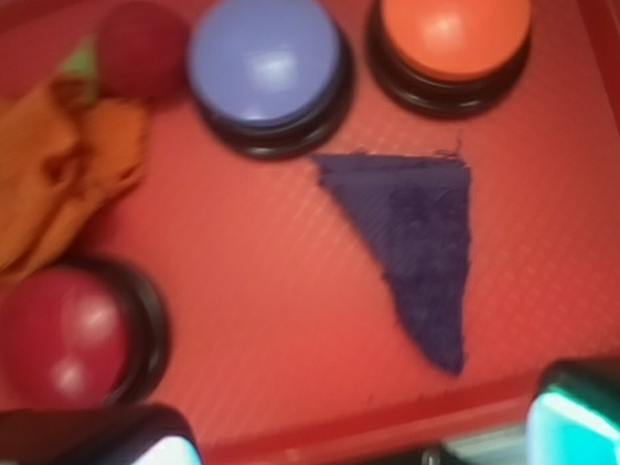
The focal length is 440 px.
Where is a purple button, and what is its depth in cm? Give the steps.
Position in the image: (265, 47)
Endpoints: (189, 56), (340, 56)
Size in pixels = 340 - 189 = 151 px
Actual size ≈ 8.0 cm
Distance from the camera = focal length · actual size / size in pixels = 440 · 8.0 / 151 = 23.3 cm
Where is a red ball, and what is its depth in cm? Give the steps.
Position in the image: (140, 46)
Endpoints: (142, 2), (142, 98)
Size in pixels = 98 - 2 = 96 px
Actual size ≈ 5.2 cm
Distance from the camera = focal length · actual size / size in pixels = 440 · 5.2 / 96 = 23.8 cm
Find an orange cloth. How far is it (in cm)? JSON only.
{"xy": [46, 159], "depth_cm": 23.0}
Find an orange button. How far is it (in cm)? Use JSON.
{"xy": [456, 6], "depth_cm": 21.3}
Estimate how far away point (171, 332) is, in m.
0.250
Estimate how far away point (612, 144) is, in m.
0.245
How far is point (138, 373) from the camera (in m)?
0.232
